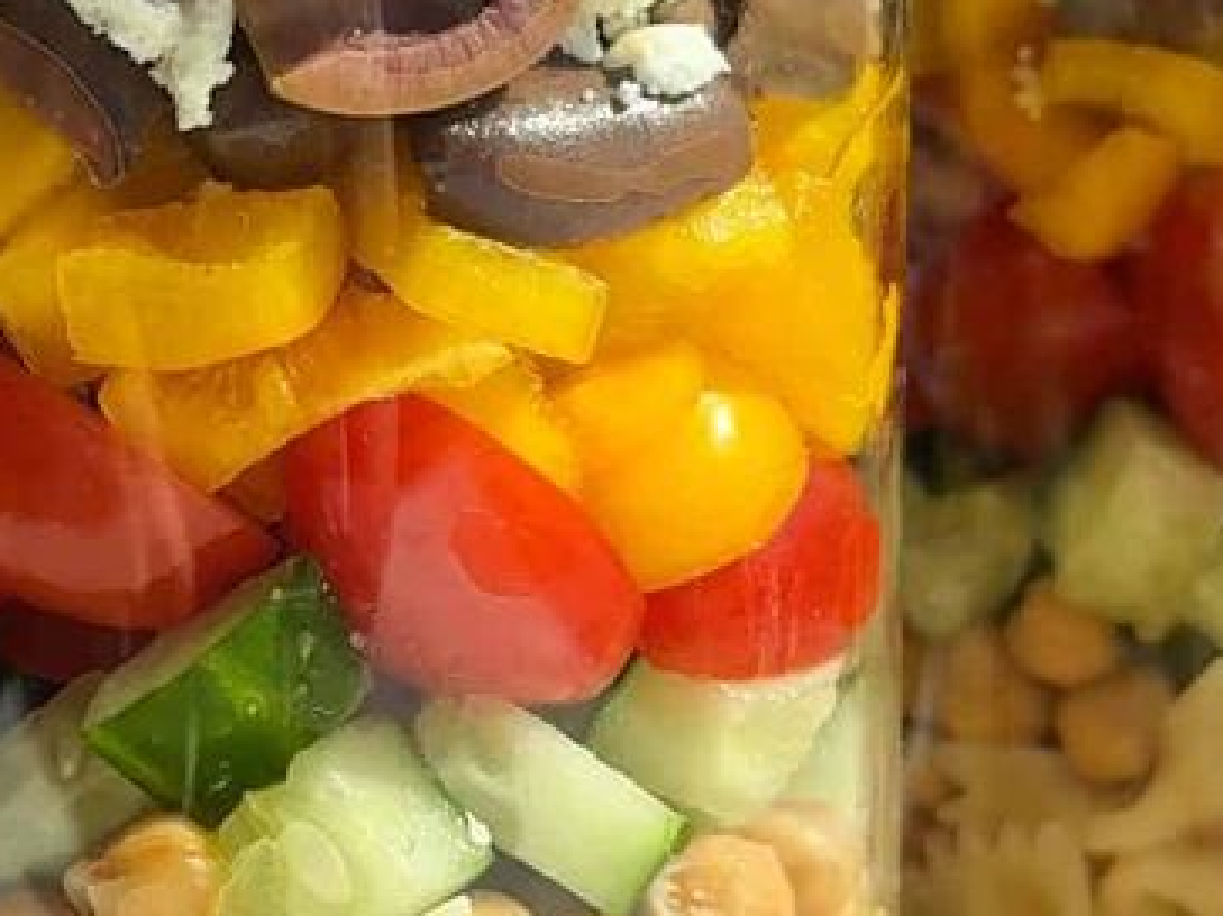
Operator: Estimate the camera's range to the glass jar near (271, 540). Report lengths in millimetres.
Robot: 409 mm
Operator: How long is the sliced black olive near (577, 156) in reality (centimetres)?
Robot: 2.4 cm
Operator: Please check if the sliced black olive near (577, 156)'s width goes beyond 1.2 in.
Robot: No
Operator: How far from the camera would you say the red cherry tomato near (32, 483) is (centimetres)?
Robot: 40.7 cm
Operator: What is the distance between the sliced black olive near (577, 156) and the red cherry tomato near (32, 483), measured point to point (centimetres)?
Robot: 4.6 cm
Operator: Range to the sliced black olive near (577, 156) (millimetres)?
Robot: 402 mm
